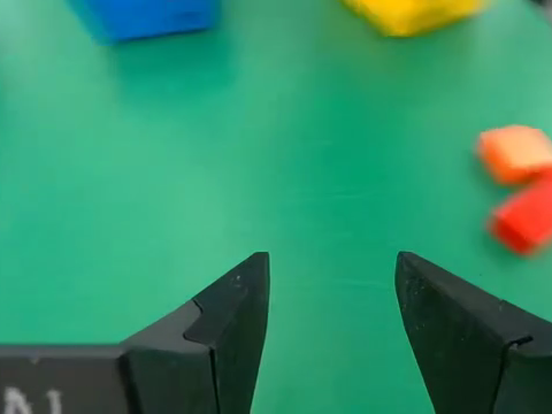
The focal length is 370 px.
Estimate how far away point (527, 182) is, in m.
0.227
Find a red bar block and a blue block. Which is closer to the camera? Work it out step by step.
Red bar block: pixel (542, 212), depth ≈ 20.0 cm
Blue block: pixel (132, 18), depth ≈ 29.3 cm
Depths: 20.0 < 29.3
Answer: red bar block
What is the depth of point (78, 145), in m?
0.246
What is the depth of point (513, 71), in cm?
29.2
